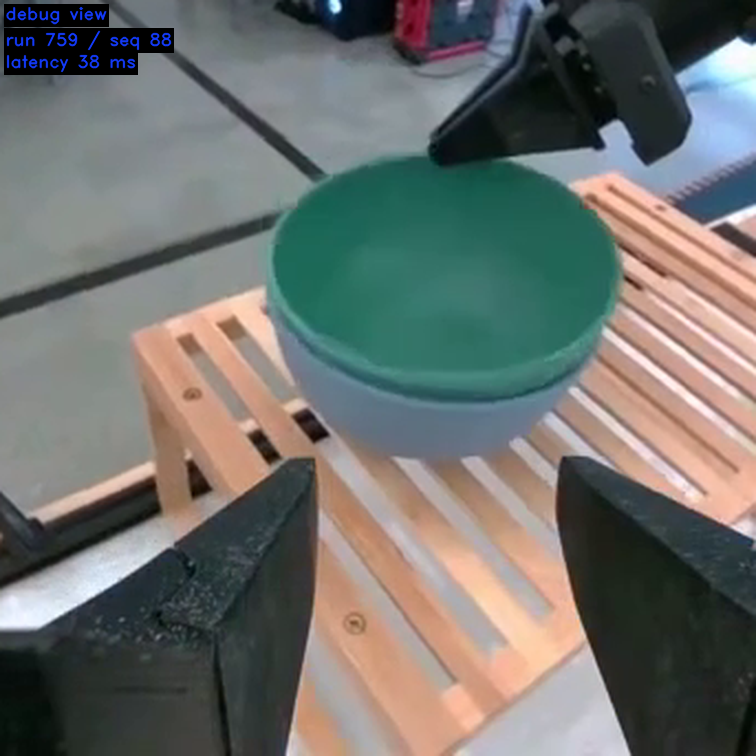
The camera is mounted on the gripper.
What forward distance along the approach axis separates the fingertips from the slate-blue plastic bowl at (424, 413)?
159 millimetres
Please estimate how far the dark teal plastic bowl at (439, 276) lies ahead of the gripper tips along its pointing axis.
257 millimetres
